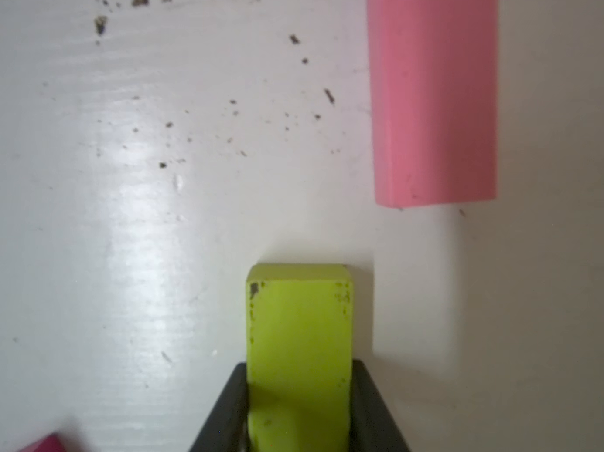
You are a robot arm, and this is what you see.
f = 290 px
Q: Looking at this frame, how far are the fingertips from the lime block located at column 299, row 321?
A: I estimate 2.9 cm.
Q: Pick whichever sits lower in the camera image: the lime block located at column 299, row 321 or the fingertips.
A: In the camera image, the fingertips appear lower than the lime block located at column 299, row 321.
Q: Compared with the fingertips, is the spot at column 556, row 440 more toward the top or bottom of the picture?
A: The spot at column 556, row 440 is nearer the bottom of the picture than the fingertips.
